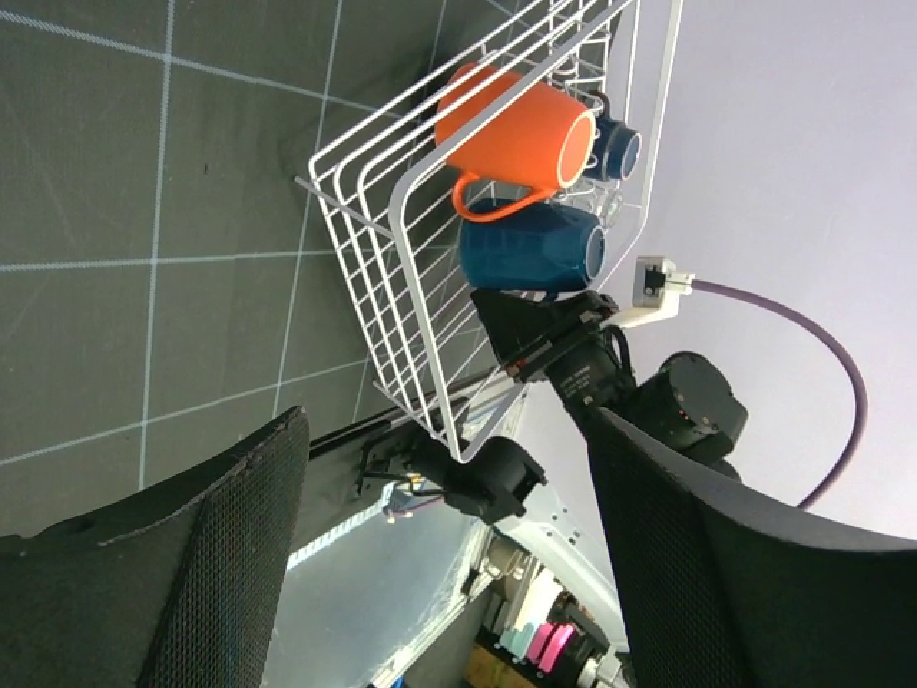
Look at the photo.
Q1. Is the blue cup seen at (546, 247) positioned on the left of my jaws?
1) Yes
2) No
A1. 2

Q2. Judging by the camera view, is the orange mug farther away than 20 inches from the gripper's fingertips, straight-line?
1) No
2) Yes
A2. 1

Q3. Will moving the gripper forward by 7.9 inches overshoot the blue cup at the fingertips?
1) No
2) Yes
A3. 1

